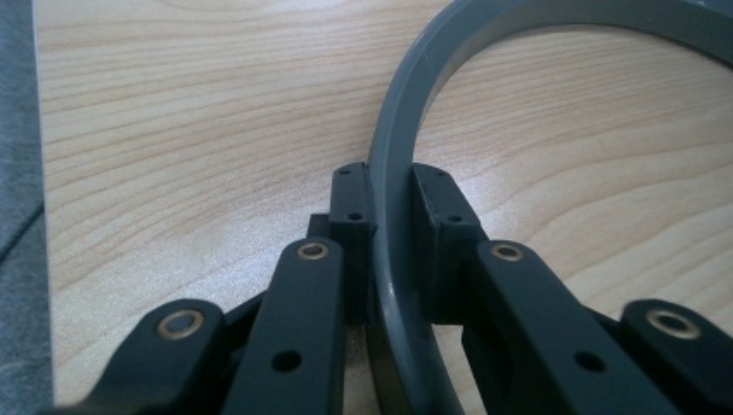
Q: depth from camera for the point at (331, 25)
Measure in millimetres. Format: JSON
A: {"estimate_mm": 144}
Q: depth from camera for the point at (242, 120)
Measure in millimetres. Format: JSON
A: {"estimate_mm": 120}
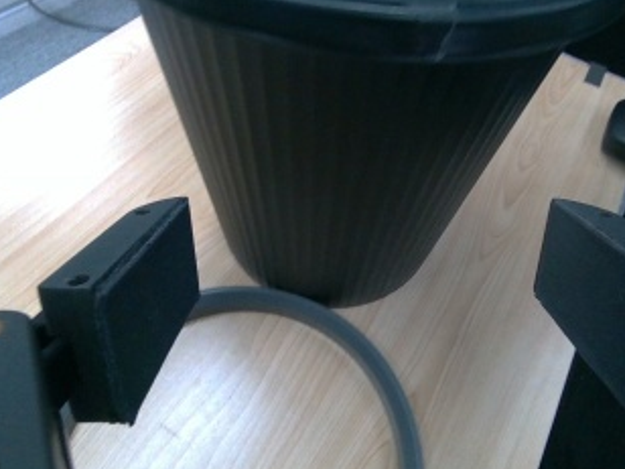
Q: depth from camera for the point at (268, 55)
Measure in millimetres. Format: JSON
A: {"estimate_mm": 161}
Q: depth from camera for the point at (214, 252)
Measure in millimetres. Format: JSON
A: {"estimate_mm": 385}
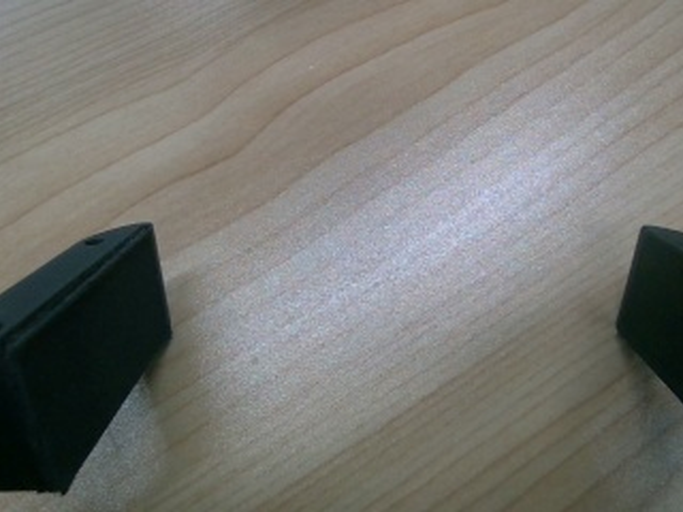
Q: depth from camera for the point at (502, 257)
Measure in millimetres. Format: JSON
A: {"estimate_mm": 100}
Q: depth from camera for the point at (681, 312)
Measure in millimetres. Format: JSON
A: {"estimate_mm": 70}
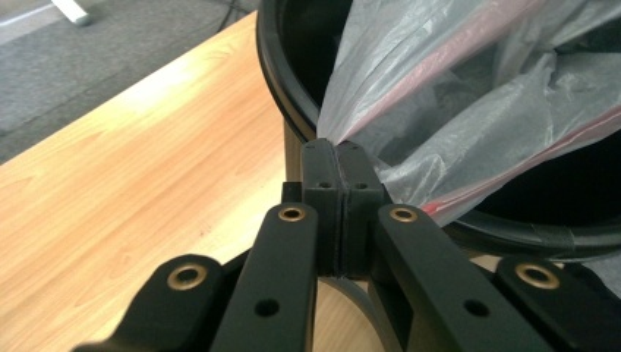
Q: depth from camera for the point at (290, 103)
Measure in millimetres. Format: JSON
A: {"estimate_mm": 144}
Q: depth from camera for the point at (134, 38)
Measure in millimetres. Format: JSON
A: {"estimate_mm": 1312}
